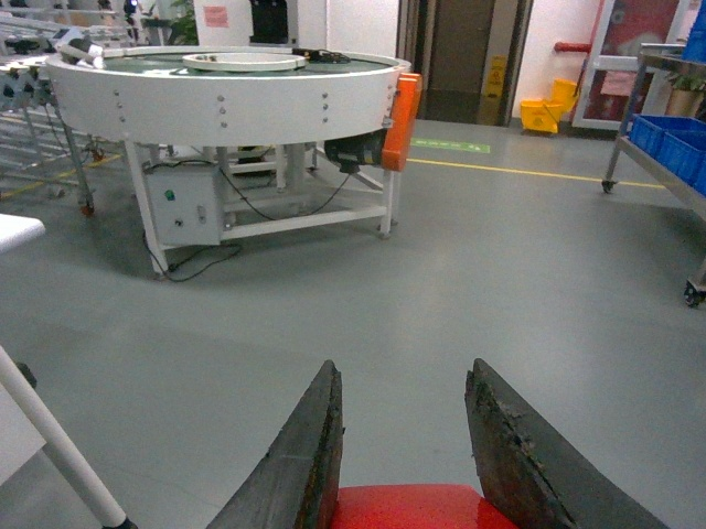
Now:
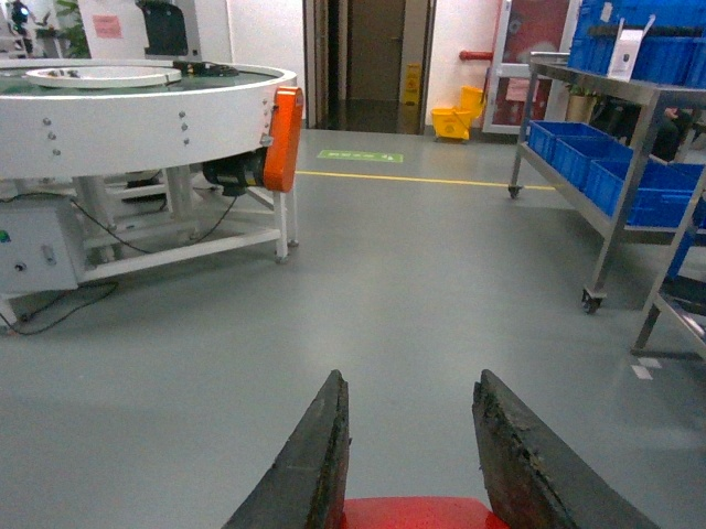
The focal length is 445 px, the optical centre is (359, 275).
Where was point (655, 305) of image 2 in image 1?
out of view
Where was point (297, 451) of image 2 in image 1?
on the gripper
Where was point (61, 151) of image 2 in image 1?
[227, 124]
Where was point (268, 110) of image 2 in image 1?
[391, 95]
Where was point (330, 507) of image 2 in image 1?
on the gripper
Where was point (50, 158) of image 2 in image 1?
[219, 129]
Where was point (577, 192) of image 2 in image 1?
[687, 186]
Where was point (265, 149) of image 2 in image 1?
[385, 130]
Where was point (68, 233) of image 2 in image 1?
[217, 196]
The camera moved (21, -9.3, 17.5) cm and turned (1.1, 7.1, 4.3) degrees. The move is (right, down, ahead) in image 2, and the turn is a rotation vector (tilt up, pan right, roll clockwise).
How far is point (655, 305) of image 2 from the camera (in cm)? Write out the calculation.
Match in image 1: out of view, so can't triangulate
Estimated depth: about 155.0 cm
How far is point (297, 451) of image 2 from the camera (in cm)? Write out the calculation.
Match in image 1: it moves with the camera, so can't triangulate
Estimated depth: about 7.2 cm
